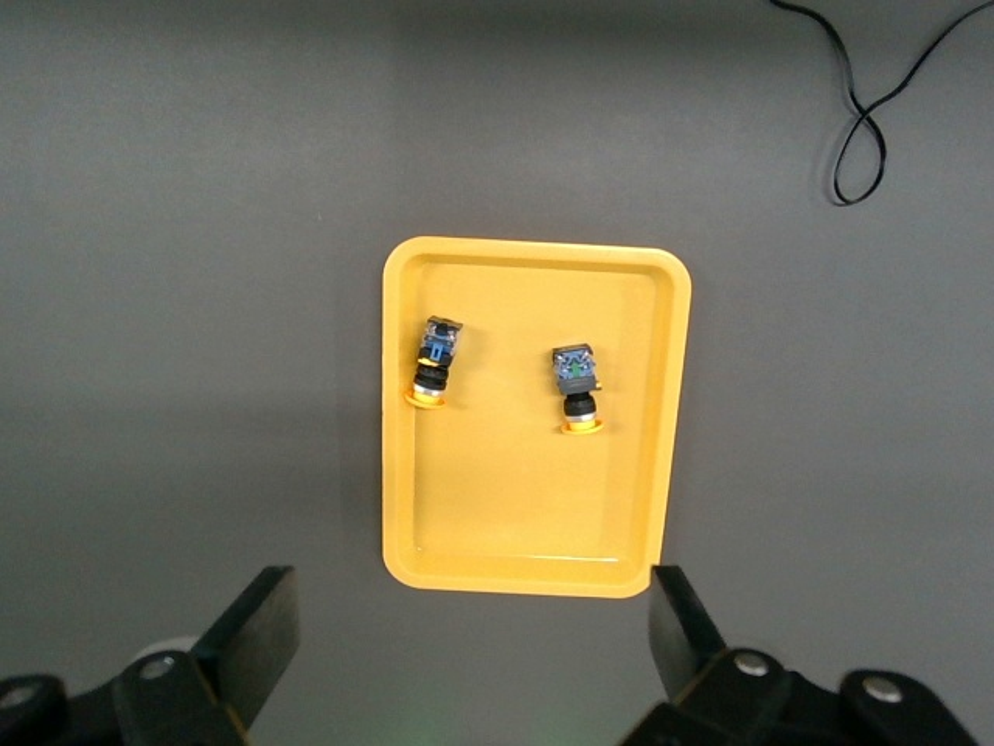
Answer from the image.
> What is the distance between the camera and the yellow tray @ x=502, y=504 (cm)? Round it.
59 centimetres
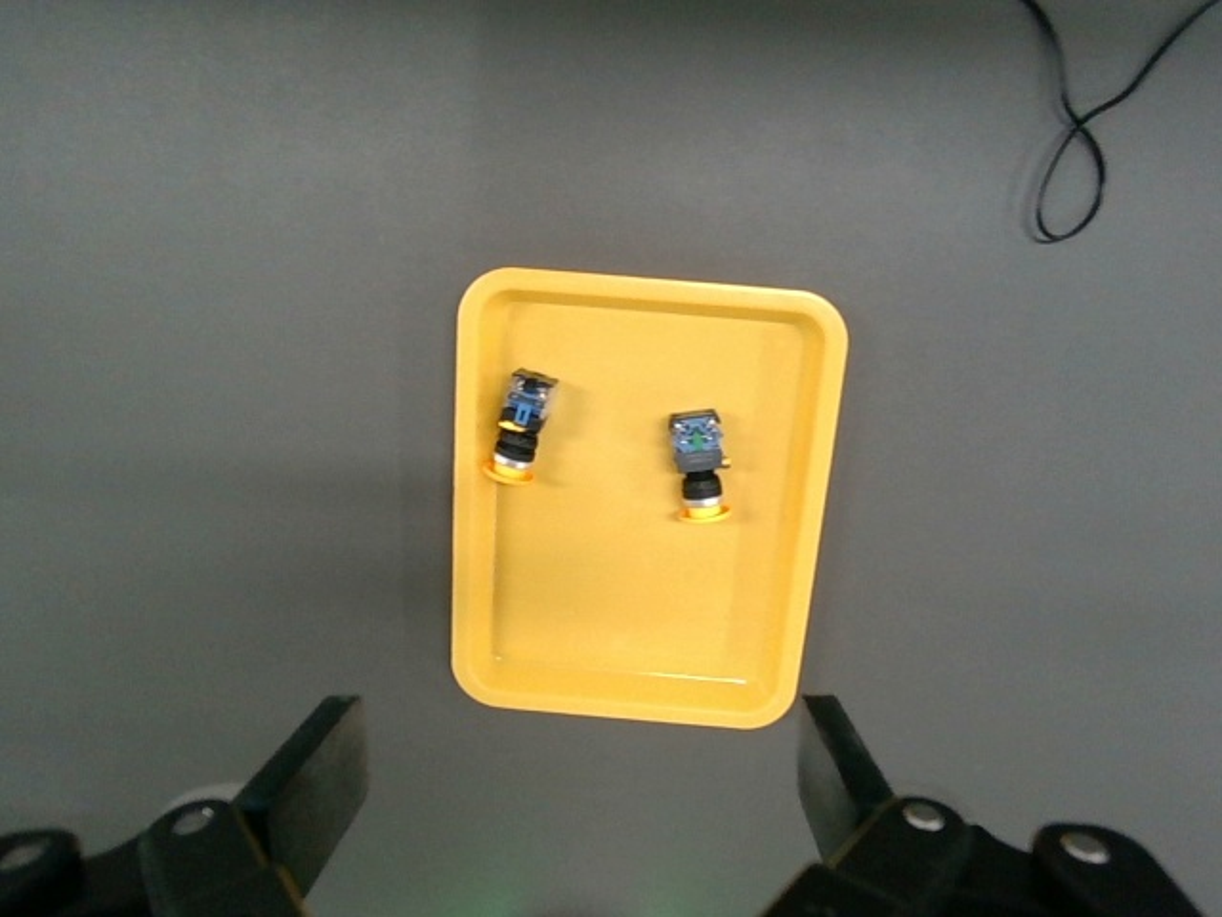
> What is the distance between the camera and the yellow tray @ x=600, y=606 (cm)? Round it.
58 centimetres
